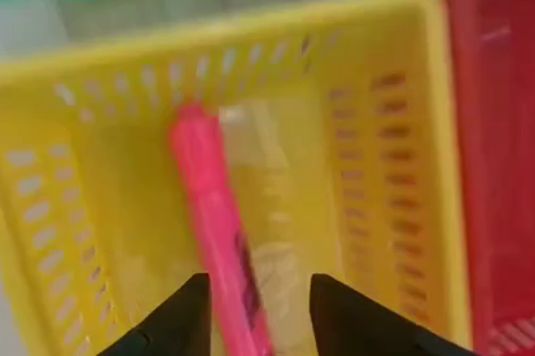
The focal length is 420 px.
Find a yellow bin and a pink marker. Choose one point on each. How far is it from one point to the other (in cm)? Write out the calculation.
Yellow bin: pixel (318, 73), depth ≈ 14.1 cm
Pink marker: pixel (197, 131), depth ≈ 13.2 cm
Offset across the image ≈ 4.5 cm
Depth offset = 14.1 - 13.2 = 0.9 cm
Straight-line distance = √(offset across the image² + depth offset²) = √(4.5² + 0.9²) = 4.6 cm
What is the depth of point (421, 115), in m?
0.11
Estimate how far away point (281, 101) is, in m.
0.15
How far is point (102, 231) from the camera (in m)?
0.15
